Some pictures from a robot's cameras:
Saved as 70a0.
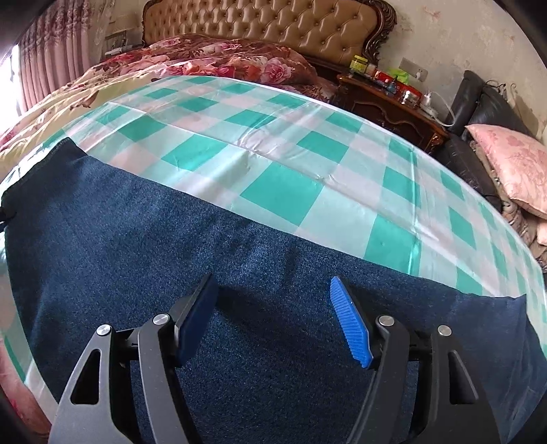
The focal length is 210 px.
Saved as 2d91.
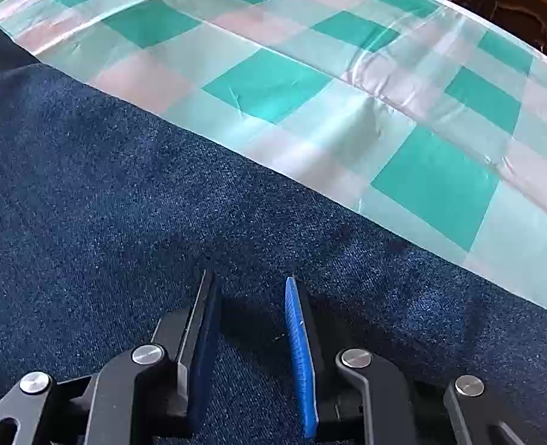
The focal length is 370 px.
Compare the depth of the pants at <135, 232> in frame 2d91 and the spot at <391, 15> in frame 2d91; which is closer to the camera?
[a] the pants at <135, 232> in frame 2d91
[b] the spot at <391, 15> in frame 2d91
[a]

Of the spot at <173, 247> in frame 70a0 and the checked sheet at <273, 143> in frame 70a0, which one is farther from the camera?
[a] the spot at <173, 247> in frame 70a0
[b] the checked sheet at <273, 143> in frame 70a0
[b]

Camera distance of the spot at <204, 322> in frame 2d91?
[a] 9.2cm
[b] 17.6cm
[a]

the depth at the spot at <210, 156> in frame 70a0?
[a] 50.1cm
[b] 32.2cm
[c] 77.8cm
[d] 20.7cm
[d]

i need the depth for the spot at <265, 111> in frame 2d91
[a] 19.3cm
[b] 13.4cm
[a]

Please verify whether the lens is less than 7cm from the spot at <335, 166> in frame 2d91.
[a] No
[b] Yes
[a]

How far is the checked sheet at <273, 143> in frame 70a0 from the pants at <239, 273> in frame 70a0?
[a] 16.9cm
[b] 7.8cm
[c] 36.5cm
[a]

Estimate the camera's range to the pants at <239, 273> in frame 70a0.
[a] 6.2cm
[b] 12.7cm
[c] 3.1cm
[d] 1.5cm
[b]

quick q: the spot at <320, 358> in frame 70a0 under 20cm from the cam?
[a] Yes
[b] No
[a]

